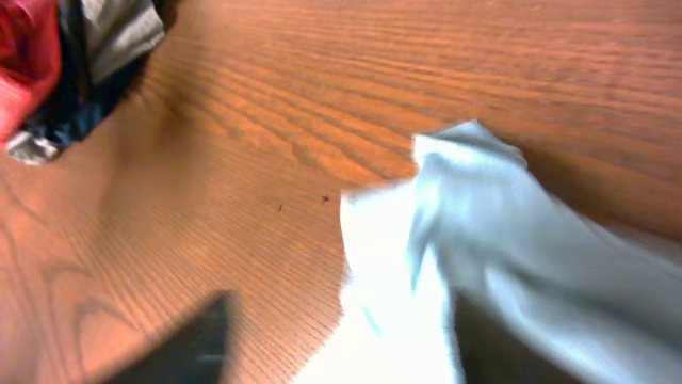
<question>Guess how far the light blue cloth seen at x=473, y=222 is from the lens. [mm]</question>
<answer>185</answer>
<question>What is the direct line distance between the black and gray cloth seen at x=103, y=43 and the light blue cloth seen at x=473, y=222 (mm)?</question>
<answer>443</answer>
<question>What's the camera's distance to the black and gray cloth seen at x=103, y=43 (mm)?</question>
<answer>395</answer>
